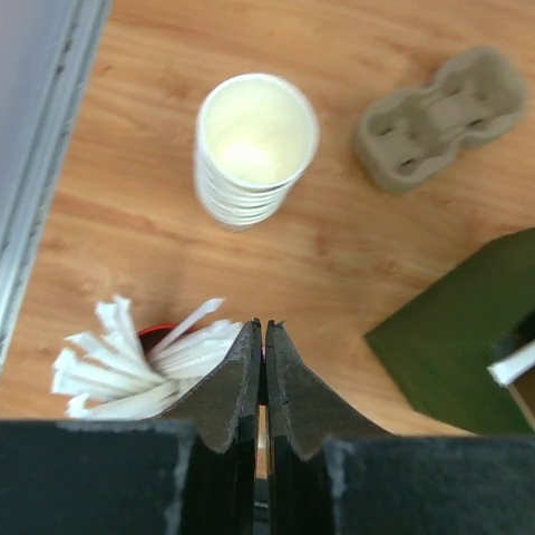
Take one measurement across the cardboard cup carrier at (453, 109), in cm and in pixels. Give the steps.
Physical size ≈ 21.8 cm
Opposite edges: (364, 163), (516, 71)
Apparent size = sqrt((516 - 364)^2 + (163 - 71)^2) = 178 px
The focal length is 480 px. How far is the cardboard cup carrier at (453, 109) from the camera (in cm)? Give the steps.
Distance = focal length * physical size / apparent size = 480 * 21.8 / 178 = 58.8 cm
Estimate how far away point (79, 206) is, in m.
0.56
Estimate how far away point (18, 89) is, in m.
0.56
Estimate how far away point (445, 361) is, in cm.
40.0
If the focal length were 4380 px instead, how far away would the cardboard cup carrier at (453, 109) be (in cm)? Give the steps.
Distance = focal length * physical size / apparent size = 4380 * 21.8 / 178 = 536.4 cm
